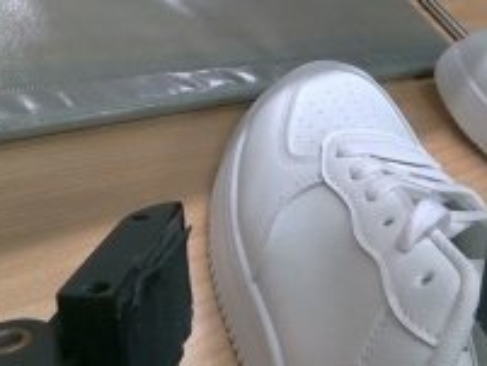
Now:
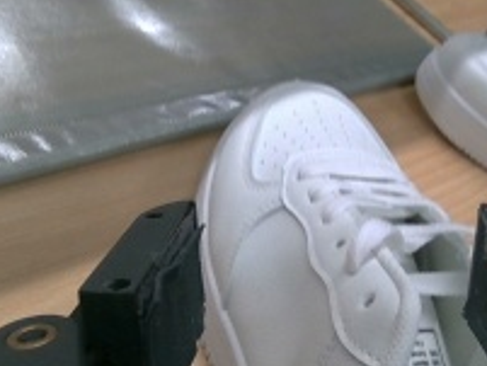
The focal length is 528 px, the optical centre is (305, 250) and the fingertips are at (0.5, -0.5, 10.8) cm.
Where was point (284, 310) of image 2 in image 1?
[325, 284]
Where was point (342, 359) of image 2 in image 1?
[397, 335]
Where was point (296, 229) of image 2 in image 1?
[338, 205]
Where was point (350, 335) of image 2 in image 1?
[406, 311]
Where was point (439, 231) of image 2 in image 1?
[478, 219]
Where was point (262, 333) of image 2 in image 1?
[298, 306]
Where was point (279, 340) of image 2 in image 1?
[319, 314]
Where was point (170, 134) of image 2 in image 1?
[194, 102]
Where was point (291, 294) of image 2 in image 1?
[334, 269]
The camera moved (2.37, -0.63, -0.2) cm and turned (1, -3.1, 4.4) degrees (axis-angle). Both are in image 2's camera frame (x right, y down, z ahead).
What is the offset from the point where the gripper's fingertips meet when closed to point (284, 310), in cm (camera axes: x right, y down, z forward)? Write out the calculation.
In image 1: (325, 284)
Lens distortion: small
Without the rotation = (325, 284) rotated by (-1, 3.1, -4.4) degrees = (357, 291)
Parallax in x = 357 − 284 = 73 px
Pixels from centre = 357 − 305 = 52 px
Depth = (focal length × move right − pixels from centre × move ahead) / parallax = (528 × 2.37 − 52 × (-0.2)) / 73 = (1251.36 − (-10.4)) / 73 = 1261.76 / 73 = 17.3 cm
Right of the camera = (x − centre x) × depth / focal length = (284 − 305) × 17.3 / 528 = -0.7 cm
Down from the camera = (y − centre y) × depth / focal length = (310 − 250) × 17.3 / 528 = 2.0 cm
Offset = (right, down, depth) − fingertips = (-0.7, 2.0, 17.3) − (0.5, -0.5, 10.8) = (-1.2, 2.5, 6.5) cm
Between the fingers? no
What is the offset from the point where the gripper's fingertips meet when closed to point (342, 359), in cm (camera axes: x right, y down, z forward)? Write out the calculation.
In image 1: (397, 335)
Lens distortion: small
Without the rotation = (397, 335) rotated by (-1, 3.1, -4.4) degrees = (434, 337)
Parallax in x = 434 − 342 = 92 px
Pixels from centre = 434 − 305 = 129 px
Depth = (focal length × move right − pixels from centre × move ahead) / parallax = (528 × 2.37 − 129 × (-0.2)) / 92 = (1251.36 − (-25.8)) / 92 = 1277.16 / 92 = 13.9 cm
Right of the camera = (x − centre x) × depth / focal length = (342 − 305) × 13.9 / 528 = 1.0 cm
Down from the camera = (y − centre y) × depth / focal length = (359 − 250) × 13.9 / 528 = 2.9 cm
Offset = (right, down, depth) − fingertips = (1.0, 2.9, 13.9) − (0.5, -0.5, 10.8) = (0.5, 3.4, 3.1) cm
Between the fingers? no
